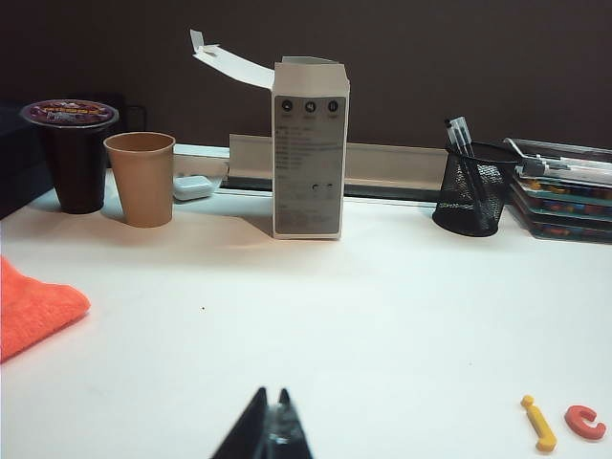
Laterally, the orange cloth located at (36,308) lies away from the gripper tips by 21 centimeters left.
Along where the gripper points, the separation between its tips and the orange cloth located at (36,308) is 20 centimeters.
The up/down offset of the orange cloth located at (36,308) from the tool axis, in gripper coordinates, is 14 centimeters down.
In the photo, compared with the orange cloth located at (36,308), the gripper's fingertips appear lower.
